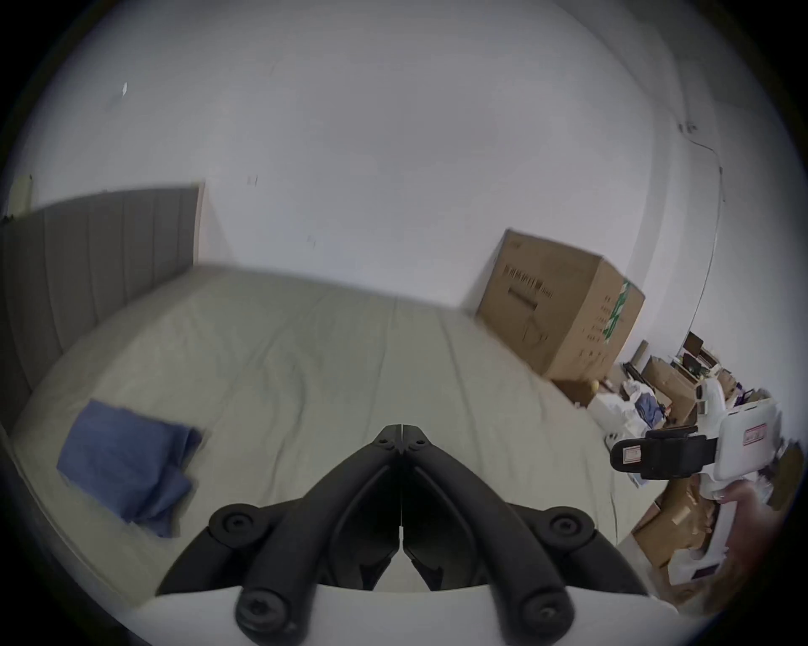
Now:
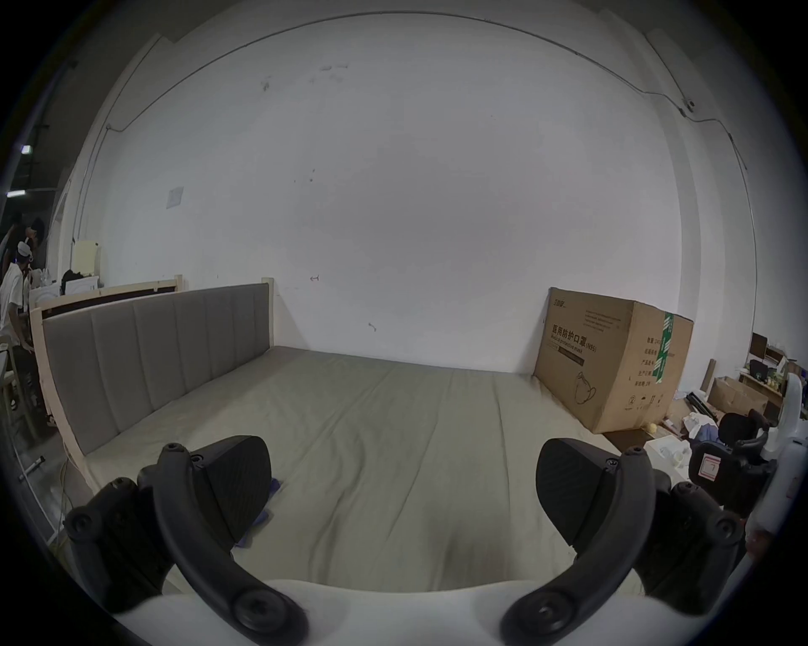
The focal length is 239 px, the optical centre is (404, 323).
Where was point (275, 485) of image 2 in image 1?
[195, 439]
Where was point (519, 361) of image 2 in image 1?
[464, 298]
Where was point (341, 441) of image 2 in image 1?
[276, 371]
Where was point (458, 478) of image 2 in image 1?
[420, 416]
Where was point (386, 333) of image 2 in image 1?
[326, 250]
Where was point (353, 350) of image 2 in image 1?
[286, 268]
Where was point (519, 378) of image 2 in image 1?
[463, 315]
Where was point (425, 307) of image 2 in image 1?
[374, 226]
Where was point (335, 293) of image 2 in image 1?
[273, 201]
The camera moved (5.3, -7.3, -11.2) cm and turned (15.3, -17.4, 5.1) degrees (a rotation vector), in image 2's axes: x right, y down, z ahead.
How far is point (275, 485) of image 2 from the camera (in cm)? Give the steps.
Match in image 1: (195, 439)
Lens distortion: too large to triangulate
Estimated depth ≈ 38.1 cm
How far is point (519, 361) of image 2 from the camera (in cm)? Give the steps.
Match in image 1: (464, 298)
Lens distortion: too large to triangulate
Estimated depth ≈ 122.9 cm
